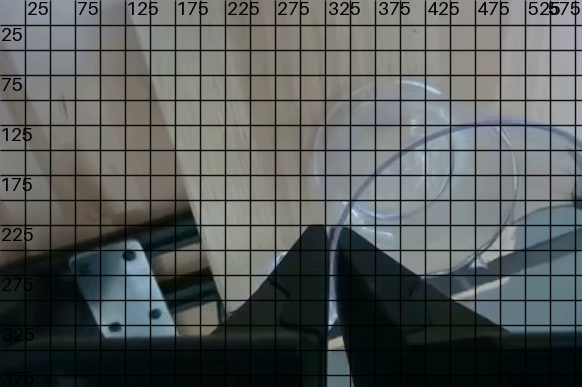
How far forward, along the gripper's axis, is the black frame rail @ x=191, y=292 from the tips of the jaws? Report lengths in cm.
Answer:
18.3 centimeters.
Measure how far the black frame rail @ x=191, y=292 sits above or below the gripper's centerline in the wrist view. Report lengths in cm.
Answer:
Down by 14.9 centimeters.
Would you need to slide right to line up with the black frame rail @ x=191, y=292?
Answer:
No.
